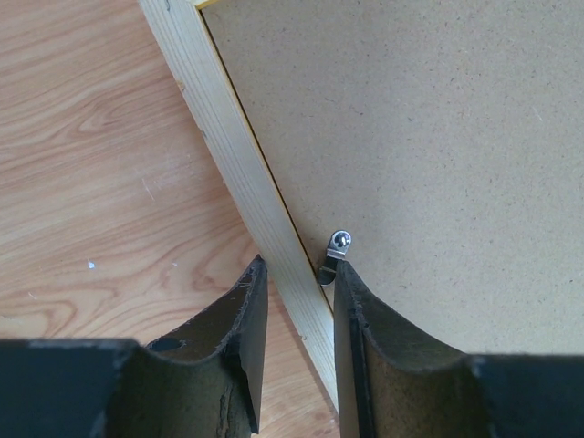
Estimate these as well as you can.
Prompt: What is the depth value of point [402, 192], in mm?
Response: 157

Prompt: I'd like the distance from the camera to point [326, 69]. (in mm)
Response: 138

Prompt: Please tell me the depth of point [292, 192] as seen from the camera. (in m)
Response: 0.154

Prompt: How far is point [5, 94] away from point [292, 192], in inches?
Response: 4.0

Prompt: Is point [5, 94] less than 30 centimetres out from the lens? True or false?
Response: true

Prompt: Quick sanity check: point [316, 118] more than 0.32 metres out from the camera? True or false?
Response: false

